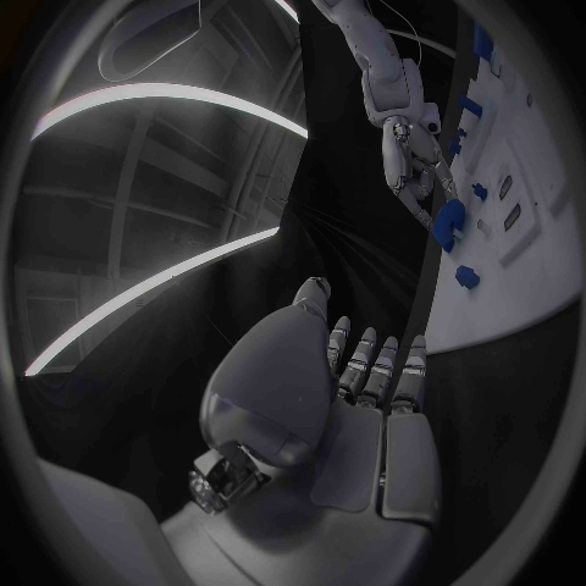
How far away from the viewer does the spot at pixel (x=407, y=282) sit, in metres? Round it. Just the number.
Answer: 0.97
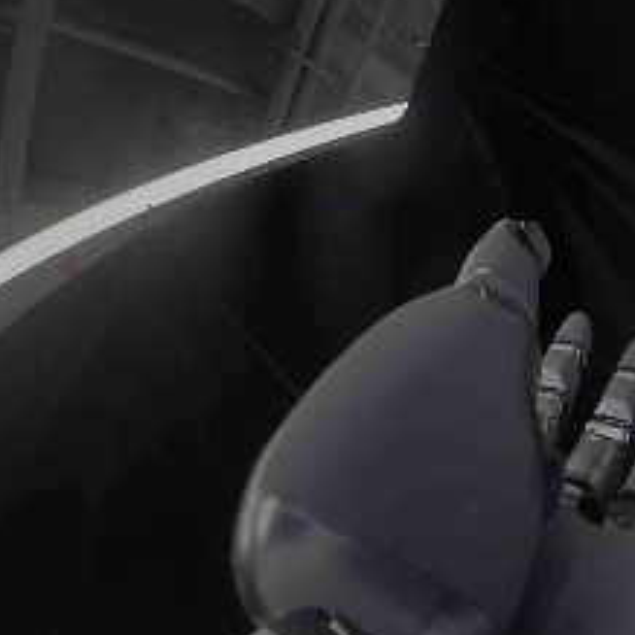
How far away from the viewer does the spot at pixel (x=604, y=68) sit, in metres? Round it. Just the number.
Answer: 0.93
